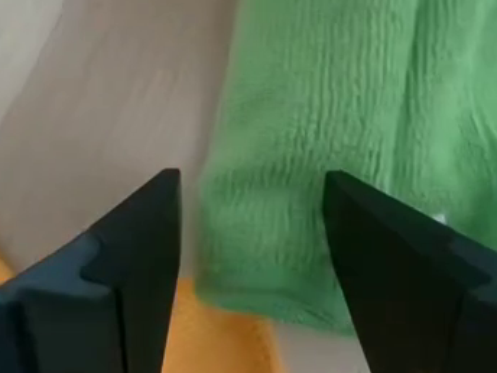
1. Which vertical line of a 3x3 composition grid lies closer to the green towel @ [429, 73]: right or left?
A) right
B) left
A) right
2. To drag the green towel @ [429, 73] away from the centre of the photo, which way should it be pulled, left or right?
A) left
B) right
B) right
